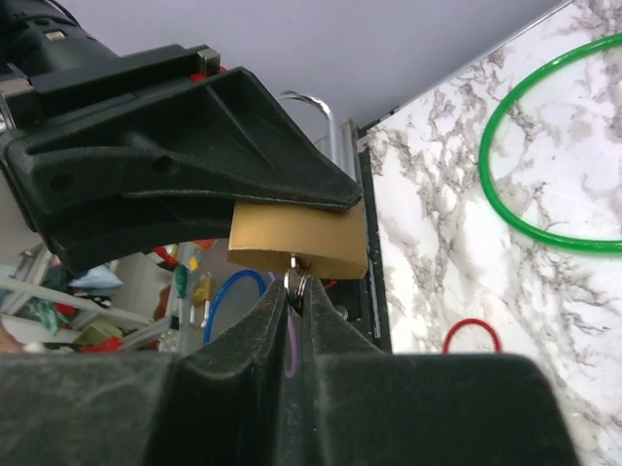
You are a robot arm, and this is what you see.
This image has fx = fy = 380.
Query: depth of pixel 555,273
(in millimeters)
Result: 383 millimeters.
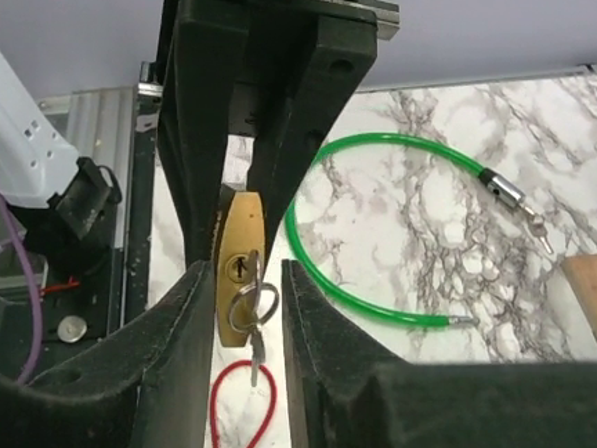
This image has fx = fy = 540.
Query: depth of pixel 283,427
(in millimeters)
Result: 510 millimeters.
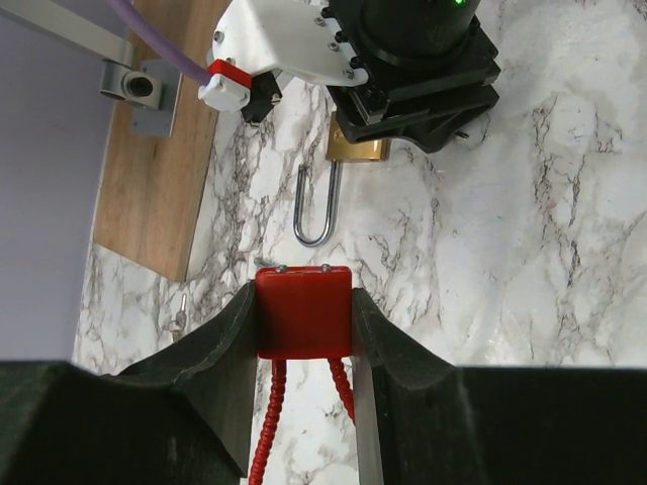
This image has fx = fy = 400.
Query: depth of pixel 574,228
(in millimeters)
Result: 261 millimeters.
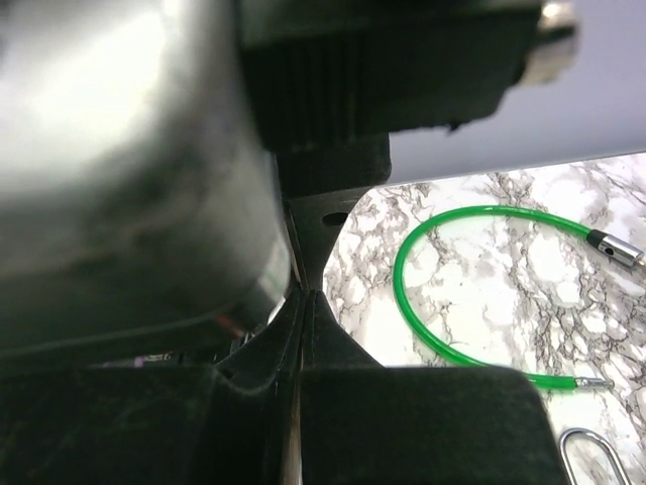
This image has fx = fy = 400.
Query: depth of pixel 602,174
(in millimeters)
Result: 582 millimeters.
